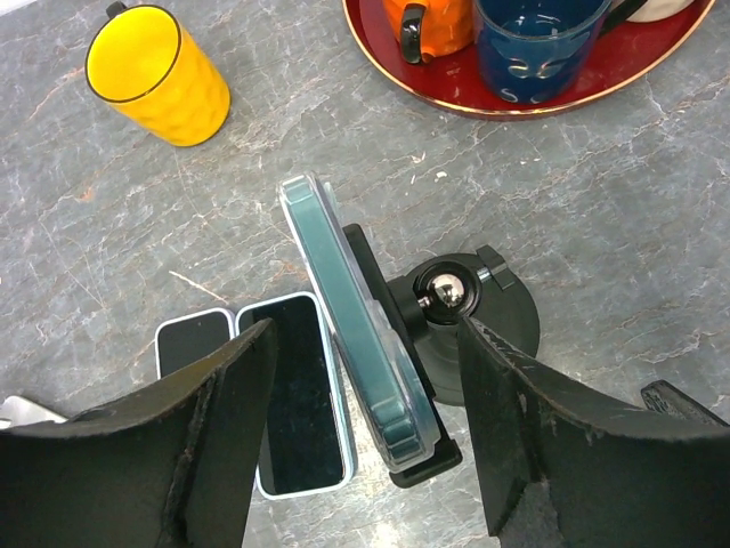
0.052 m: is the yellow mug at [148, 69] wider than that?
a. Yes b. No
a
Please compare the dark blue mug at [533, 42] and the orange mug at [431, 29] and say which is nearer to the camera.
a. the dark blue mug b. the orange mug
a
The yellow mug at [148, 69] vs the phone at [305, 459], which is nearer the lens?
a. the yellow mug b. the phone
b
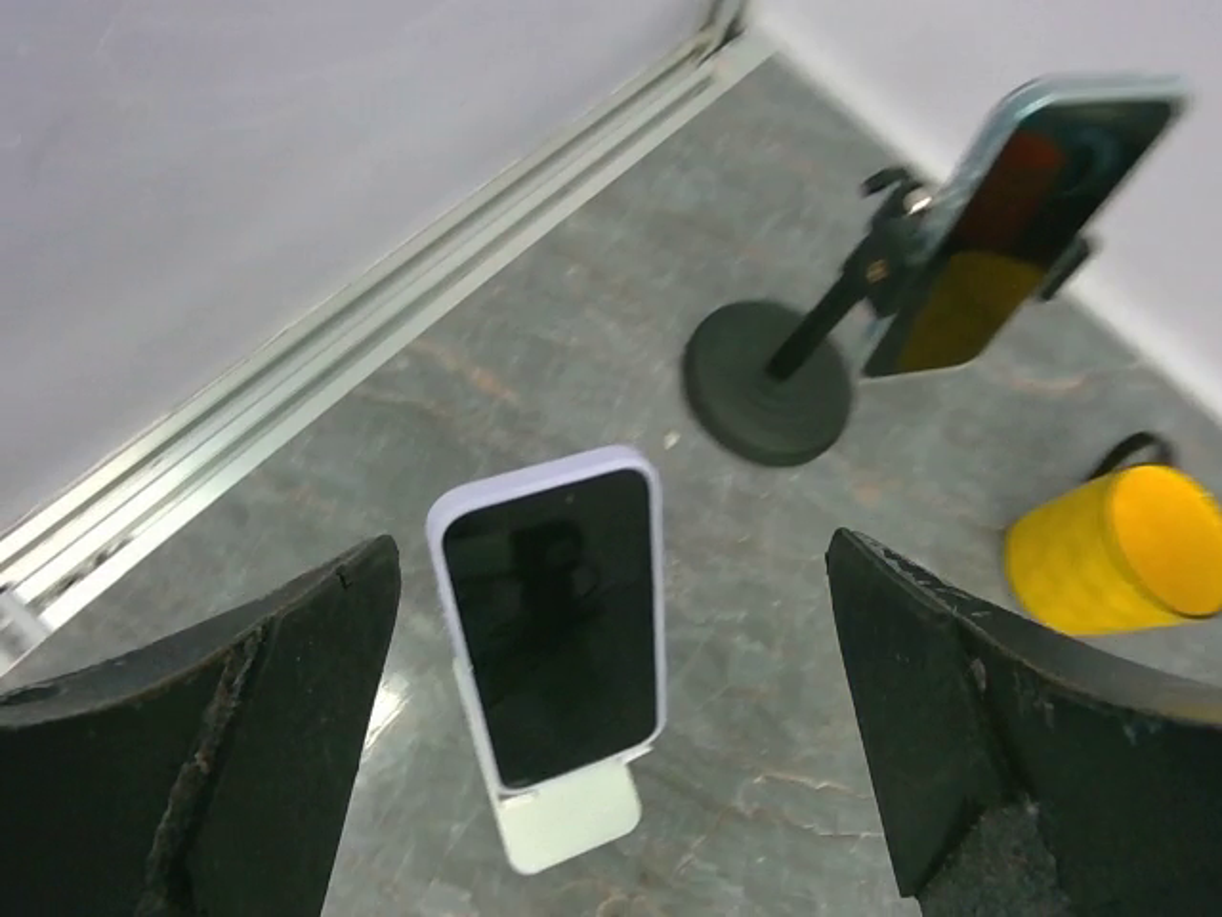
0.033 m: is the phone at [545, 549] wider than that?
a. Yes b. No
a
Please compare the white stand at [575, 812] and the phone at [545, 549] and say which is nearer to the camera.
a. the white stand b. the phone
b
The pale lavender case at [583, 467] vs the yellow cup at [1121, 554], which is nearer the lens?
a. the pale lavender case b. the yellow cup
a
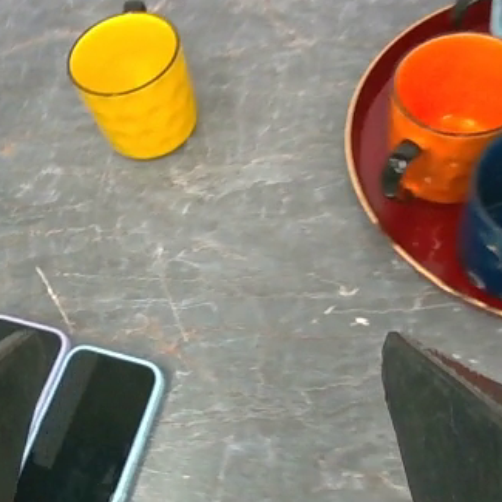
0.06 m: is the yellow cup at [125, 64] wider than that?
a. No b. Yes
b
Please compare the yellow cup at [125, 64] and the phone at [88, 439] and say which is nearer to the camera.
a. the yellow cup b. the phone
b
